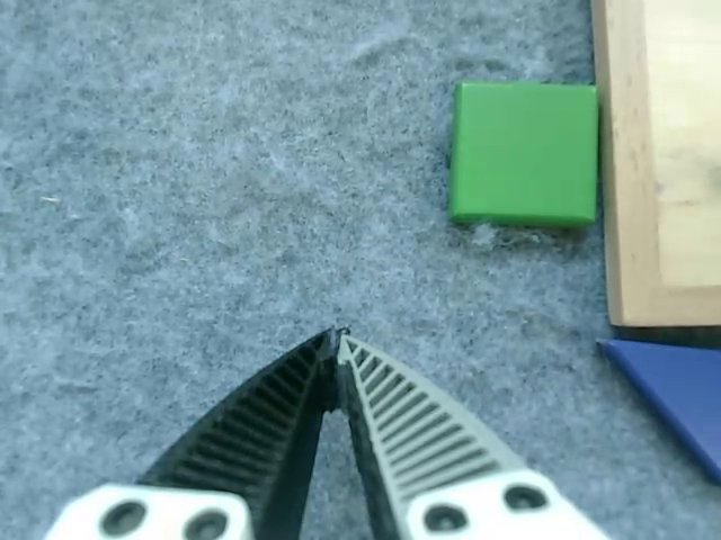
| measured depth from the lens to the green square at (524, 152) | 12.4 cm |
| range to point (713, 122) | 12.8 cm |
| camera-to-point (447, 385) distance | 12.9 cm |
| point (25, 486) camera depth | 13.4 cm |
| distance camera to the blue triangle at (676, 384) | 11.7 cm |
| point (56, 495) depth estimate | 13.3 cm |
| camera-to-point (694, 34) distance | 13.0 cm |
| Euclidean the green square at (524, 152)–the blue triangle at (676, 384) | 6.4 cm |
